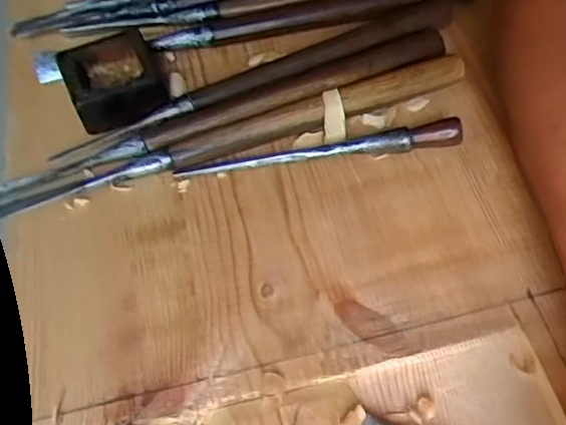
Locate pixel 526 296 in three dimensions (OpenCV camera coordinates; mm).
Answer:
(107, 37, 264)

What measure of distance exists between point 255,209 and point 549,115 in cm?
14.1

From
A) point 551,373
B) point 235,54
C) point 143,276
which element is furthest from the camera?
point 235,54

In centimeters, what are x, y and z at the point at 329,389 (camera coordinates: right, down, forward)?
(2.0, 7.5, 25.3)

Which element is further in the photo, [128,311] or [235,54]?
[235,54]

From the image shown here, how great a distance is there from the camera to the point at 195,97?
324 mm

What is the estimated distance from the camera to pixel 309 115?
0.31 m

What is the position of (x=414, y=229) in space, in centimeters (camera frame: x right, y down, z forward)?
(6.3, 0.8, 28.6)

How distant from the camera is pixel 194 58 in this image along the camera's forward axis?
14.06 inches

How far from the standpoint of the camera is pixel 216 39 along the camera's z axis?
356mm

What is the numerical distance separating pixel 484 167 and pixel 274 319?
5.19 inches

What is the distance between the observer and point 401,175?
303 millimetres

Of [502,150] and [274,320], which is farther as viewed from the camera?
[502,150]

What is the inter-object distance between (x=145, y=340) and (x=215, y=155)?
0.331 ft

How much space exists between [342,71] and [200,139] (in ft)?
0.28

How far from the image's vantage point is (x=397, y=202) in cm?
29.4

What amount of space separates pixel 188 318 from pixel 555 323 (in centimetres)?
16.0

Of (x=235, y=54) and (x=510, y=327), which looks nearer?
(x=510, y=327)

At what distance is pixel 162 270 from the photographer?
282 millimetres

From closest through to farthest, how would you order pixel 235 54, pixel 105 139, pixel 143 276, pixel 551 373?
pixel 551 373 < pixel 143 276 < pixel 105 139 < pixel 235 54

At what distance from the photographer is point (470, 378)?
0.834 feet

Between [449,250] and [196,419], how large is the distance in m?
0.14

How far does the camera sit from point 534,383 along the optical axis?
25.2cm
